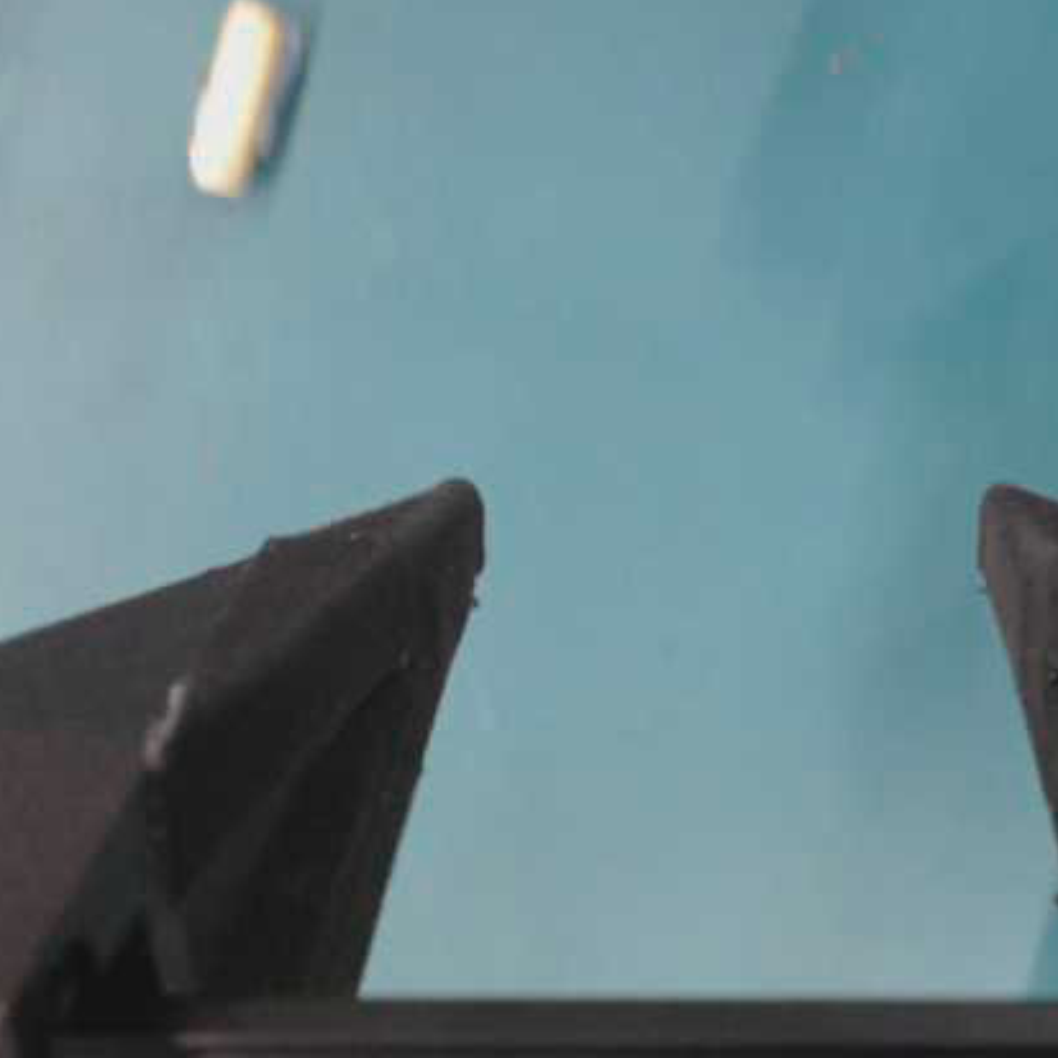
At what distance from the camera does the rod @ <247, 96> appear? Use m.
roughly 0.217 metres
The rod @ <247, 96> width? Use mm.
roughly 13 millimetres
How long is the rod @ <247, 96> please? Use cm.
roughly 2.6 centimetres
